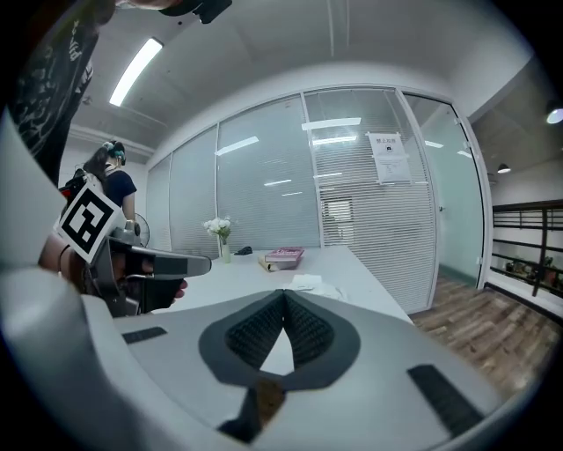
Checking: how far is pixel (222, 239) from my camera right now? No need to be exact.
0.84 m
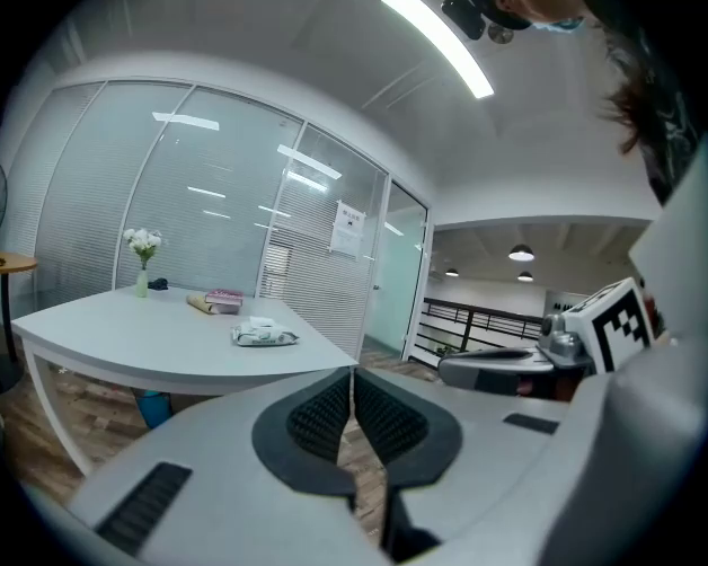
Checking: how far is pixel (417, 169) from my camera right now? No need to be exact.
2.21 m
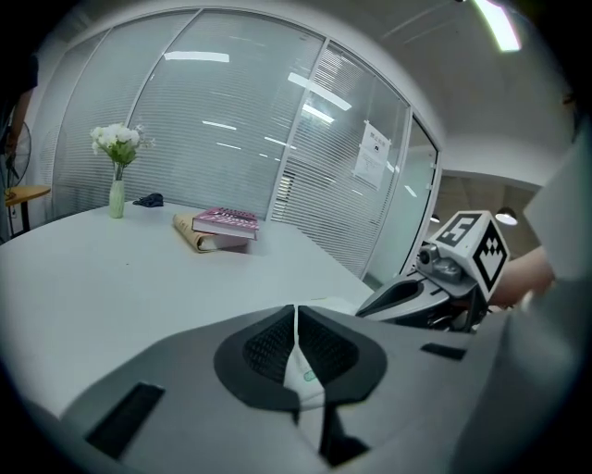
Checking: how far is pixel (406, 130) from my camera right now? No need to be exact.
1.02 m
